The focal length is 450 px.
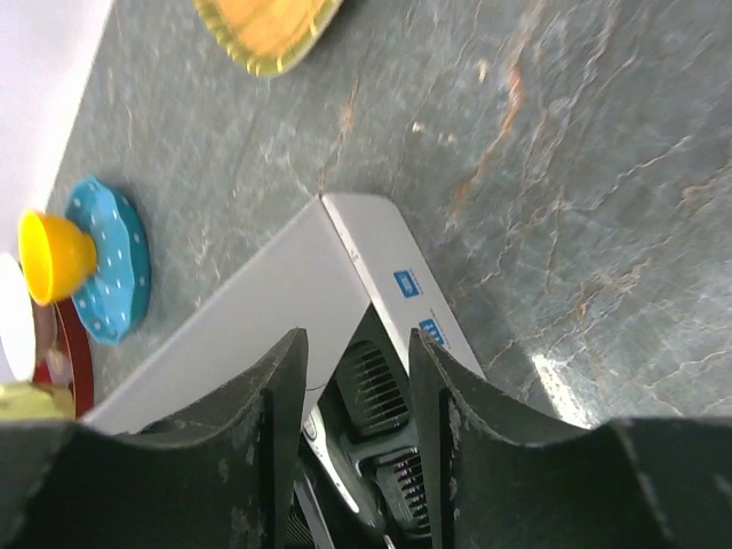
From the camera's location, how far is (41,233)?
1.777ft

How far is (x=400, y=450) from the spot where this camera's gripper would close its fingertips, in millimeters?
114

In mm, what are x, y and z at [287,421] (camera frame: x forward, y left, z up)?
(103, 18, -34)

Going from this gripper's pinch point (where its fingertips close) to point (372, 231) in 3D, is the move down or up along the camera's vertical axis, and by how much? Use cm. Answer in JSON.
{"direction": "up", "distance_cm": 4.5}

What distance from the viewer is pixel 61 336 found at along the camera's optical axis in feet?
2.228

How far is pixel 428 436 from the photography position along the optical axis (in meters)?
0.100

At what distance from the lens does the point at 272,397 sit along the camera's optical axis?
0.299 feet

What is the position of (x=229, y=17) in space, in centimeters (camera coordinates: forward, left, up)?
(31.9, 9.7, 18.6)

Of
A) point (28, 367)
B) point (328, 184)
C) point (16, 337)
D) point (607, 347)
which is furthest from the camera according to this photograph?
point (16, 337)

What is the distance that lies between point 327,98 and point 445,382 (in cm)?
25.8

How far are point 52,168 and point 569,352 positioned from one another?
0.725m

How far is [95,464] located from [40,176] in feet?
2.610

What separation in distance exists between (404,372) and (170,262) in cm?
32.6

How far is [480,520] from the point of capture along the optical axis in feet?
0.209

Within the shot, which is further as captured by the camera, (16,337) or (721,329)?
(16,337)

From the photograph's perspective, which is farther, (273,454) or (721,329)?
(721,329)

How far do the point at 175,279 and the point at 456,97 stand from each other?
0.340 m

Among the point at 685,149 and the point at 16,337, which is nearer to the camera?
the point at 685,149

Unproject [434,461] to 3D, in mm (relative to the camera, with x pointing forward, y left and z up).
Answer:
(94, -15, -39)

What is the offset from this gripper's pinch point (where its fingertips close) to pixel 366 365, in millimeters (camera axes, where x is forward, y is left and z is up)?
(94, -3, -28)

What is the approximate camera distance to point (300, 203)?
33.3cm

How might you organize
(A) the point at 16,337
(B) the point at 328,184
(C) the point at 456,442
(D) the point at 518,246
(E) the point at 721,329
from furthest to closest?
(A) the point at 16,337, (B) the point at 328,184, (D) the point at 518,246, (E) the point at 721,329, (C) the point at 456,442

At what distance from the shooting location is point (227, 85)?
0.371 meters

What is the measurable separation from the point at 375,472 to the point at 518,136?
19.8 cm

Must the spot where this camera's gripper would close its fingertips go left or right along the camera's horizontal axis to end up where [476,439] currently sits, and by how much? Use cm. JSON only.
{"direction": "right", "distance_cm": 1.8}

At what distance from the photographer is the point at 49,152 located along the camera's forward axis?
24.87 inches

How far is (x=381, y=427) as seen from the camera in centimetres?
24.1
